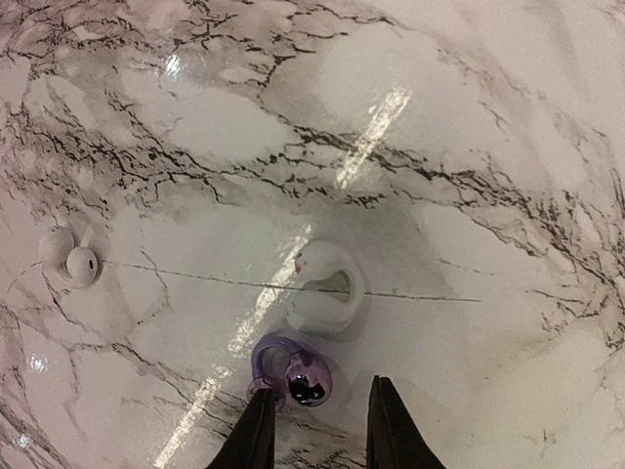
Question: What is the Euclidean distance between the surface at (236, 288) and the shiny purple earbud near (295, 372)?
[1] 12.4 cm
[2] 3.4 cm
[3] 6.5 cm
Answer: 2

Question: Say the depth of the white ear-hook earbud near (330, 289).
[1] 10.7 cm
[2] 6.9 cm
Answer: 1

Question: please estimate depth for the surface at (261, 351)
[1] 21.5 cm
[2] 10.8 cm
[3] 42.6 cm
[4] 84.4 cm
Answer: 2

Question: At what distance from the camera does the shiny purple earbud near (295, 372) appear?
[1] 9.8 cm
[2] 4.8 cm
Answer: 1

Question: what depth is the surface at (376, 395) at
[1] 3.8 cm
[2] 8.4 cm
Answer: 2

